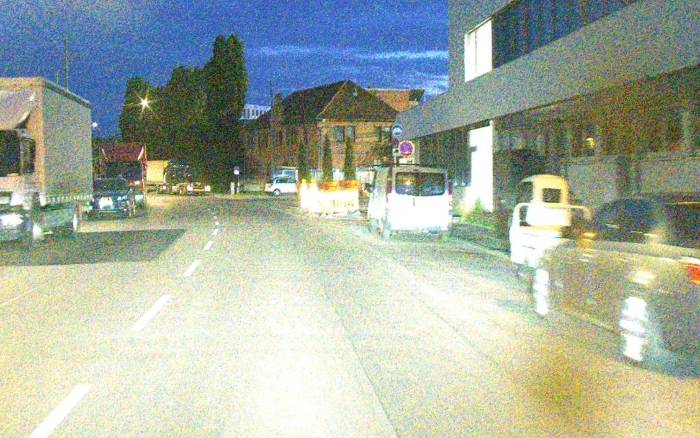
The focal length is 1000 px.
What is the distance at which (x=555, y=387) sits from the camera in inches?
306

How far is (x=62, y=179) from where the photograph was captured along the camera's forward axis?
25.4 metres

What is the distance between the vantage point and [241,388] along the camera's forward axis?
25.0 ft

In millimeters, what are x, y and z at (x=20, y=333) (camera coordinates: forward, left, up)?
(10435, 3459, -1153)

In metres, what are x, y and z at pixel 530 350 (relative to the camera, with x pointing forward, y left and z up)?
(9.63, -1.71, -1.18)

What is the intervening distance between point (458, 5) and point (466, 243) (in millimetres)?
16735

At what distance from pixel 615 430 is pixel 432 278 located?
1049 cm

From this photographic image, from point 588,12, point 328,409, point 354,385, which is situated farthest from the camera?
point 588,12

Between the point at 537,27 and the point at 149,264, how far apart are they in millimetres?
15555

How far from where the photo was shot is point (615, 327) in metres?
9.64

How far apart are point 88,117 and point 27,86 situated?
661 cm

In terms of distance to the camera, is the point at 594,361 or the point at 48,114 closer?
the point at 594,361

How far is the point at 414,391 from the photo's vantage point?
7632mm

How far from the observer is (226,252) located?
887 inches

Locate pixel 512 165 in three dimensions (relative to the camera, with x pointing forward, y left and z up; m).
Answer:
(31.86, -5.10, 1.61)

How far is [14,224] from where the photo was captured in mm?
21833

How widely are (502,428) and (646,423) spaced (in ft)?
3.28

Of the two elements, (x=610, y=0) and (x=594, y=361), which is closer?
(x=594, y=361)

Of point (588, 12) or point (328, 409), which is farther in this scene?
point (588, 12)

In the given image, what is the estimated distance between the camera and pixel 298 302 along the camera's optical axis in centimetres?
1319

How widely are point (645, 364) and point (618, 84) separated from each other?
51.8 ft

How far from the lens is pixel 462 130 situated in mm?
41208

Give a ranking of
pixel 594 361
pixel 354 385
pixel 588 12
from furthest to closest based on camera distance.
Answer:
pixel 588 12 → pixel 594 361 → pixel 354 385
